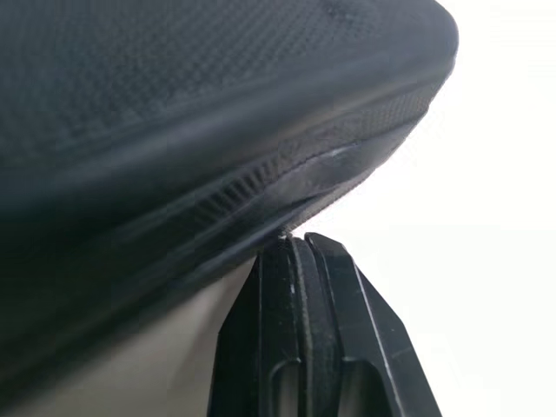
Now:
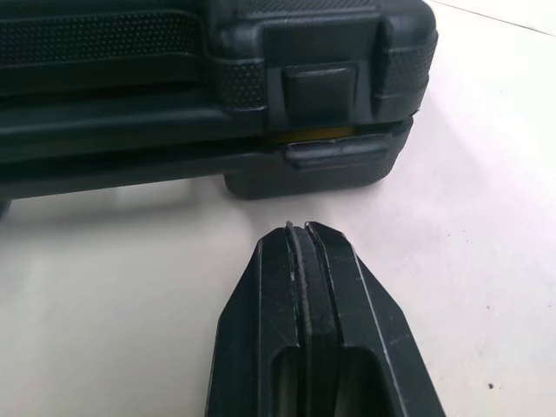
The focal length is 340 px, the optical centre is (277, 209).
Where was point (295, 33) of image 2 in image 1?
moved
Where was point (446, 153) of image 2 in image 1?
[427, 291]
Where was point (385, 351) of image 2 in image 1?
on the gripper
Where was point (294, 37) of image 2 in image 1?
moved
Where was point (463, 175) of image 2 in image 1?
[432, 337]
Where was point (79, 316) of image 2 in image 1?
out of view
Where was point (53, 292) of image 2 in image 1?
out of view
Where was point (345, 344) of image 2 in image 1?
on the gripper
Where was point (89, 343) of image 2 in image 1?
out of view
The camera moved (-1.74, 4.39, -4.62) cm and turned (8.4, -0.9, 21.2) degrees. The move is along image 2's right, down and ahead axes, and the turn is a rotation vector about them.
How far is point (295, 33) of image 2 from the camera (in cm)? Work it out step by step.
In image 1: it moved, so can't triangulate
Depth by eye ~ 7.4 cm
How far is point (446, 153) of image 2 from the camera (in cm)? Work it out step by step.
In image 1: (427, 291)
Lens distortion: small
Corrected for the turn = (427, 291) rotated by (-8.4, 0.9, -21.2) degrees = (468, 281)
Parallax in y = 281 - 153 = 128 px
Pixels from centre = 281 - 209 = 72 px
Depth = (focal length * move down - pixels from centre * move ahead) / parallax = (340 * 4.39 - 72 * (-4.62)) / 128 = (1492.6 - (-332.64)) / 128 = 1825.24 / 128 = 14.3 cm
